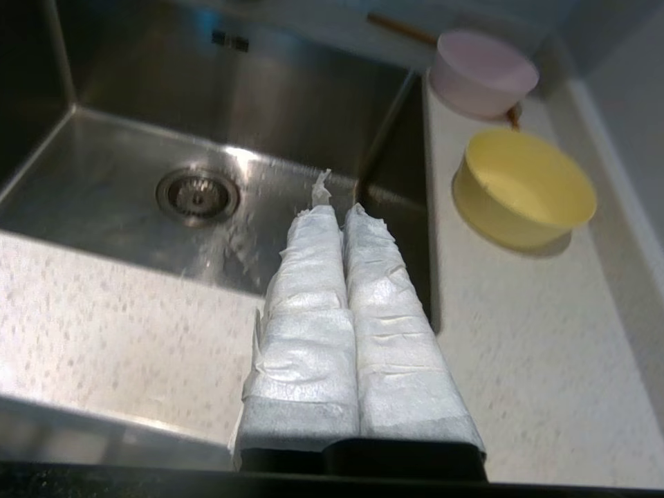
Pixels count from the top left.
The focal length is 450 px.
* **viewer distance to the yellow-green bowl (metres):** 0.440
* **farther target (the counter at (527, 360), the point at (261, 114)):** point at (261, 114)
* **3D dist the point at (33, 127) to the point at (15, 297) (metres):** 0.452
* **sink in frame:** Yes.
* **pale pink bowl pixel:** (483, 72)
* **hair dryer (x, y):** Not in frame.
